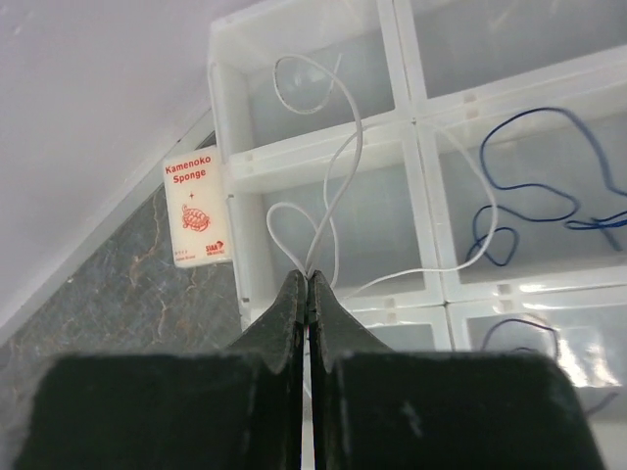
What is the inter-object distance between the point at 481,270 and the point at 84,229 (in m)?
0.436

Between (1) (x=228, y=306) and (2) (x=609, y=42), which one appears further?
(1) (x=228, y=306)

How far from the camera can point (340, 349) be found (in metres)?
0.079

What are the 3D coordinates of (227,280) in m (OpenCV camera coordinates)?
(-0.086, 0.046, 0.393)

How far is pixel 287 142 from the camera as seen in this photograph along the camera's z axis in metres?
0.285

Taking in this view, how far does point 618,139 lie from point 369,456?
1.118 ft

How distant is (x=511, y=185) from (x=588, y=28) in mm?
128

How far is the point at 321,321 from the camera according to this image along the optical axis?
0.316 ft

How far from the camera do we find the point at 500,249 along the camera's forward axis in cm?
30.4

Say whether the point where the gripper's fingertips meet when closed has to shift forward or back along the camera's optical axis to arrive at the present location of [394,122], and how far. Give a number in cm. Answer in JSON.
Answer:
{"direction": "forward", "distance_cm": 10.9}

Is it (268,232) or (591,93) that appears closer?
(591,93)

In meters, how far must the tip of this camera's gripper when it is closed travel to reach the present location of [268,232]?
0.223

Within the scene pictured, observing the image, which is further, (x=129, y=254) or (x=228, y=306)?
(x=129, y=254)

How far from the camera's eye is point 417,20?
12.92 inches

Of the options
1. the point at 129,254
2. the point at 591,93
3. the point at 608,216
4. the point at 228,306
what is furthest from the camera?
the point at 129,254

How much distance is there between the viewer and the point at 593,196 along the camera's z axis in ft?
0.926

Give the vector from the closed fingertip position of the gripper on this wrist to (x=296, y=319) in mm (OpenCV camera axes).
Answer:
(-2, 3, -51)

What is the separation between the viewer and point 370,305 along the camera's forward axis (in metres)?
0.260

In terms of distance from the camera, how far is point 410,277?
32.5cm

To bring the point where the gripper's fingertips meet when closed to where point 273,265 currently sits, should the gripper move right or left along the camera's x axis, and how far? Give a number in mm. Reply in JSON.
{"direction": "left", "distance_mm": 34}

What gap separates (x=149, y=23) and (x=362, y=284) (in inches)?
10.80

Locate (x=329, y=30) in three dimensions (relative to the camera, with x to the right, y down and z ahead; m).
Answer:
(0.015, -0.169, 0.314)

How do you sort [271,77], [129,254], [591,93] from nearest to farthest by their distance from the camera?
[591,93] < [271,77] < [129,254]

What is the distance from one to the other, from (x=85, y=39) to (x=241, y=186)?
6.08 inches

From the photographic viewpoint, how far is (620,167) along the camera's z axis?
27.6 centimetres

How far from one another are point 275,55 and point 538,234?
267mm

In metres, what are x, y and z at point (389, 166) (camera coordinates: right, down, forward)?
(0.066, -0.058, 0.326)
